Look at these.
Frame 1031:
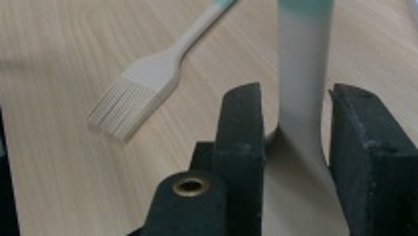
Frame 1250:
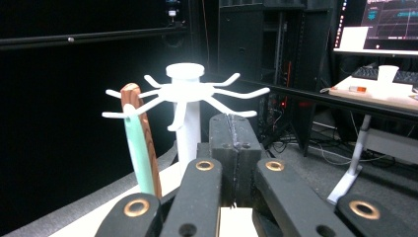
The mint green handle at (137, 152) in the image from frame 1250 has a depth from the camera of 6.0 inches.
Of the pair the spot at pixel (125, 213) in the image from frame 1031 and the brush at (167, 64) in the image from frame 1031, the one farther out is the brush at (167, 64) in the image from frame 1031.
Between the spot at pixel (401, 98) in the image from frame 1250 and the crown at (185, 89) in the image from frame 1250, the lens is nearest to the crown at (185, 89) in the image from frame 1250.
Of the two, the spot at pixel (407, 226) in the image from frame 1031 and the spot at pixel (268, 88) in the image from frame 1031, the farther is the spot at pixel (268, 88) in the image from frame 1031.
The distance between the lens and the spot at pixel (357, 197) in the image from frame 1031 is 3.1 inches.
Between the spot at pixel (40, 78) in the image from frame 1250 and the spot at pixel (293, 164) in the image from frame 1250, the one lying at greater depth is the spot at pixel (293, 164) in the image from frame 1250.
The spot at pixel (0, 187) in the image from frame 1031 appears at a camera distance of 13.5 inches.
